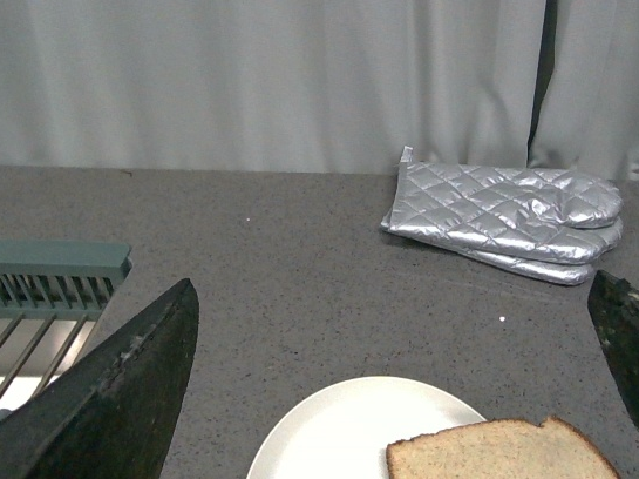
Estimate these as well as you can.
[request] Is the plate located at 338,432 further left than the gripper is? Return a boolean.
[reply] true
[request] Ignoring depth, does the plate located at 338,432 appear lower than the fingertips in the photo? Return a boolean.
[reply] True.
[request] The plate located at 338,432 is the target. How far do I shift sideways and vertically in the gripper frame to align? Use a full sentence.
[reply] To center the plate located at 338,432 on the tool axis, the gripper moves 0.6 in left and 9.8 in down.
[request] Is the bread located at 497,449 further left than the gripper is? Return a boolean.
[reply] false
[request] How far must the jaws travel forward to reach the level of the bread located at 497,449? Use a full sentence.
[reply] The remaining forward travel before the fingers are even with the bread located at 497,449 is 4.1 in.
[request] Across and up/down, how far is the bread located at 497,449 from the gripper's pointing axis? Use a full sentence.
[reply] In the end effector's frame, pointing the fingers straight at the bread located at 497,449 calls for a shift of 3.6 in right and 8.9 in down.
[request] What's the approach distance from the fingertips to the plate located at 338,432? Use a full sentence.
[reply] To be level with the plate located at 338,432, the gripper must still advance 5.2 in.
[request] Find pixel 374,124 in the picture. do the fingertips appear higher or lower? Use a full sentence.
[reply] In the picture, the fingertips appear lower than pixel 374,124.
